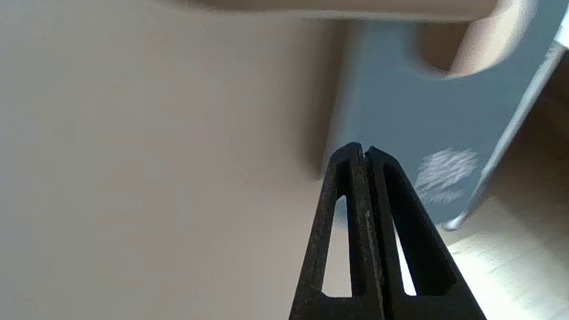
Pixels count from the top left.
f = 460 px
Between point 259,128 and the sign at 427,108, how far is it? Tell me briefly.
The real-world distance between the sign at 427,108 and point 259,128 is approximately 4.3 inches.
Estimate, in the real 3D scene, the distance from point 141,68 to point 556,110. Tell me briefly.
The distance of point 141,68 from point 556,110 is about 89.0 inches.
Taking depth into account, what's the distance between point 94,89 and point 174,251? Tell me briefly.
The straight-line distance between point 94,89 and point 174,251 is 6.2 inches.
